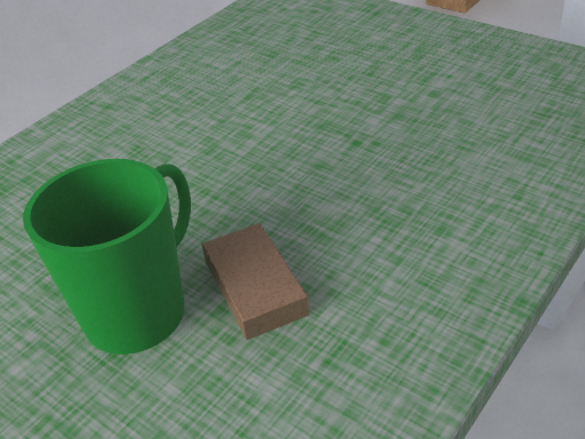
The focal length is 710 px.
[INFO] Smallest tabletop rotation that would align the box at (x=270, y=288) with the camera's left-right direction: 66 deg
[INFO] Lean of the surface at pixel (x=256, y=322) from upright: 1 deg
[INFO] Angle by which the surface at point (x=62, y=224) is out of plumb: 4 deg
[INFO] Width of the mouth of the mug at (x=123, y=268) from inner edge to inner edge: 3.5 in
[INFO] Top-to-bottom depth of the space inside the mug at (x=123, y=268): 4.5 in
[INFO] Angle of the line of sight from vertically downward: 48 deg
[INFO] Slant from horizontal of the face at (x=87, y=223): 86 deg
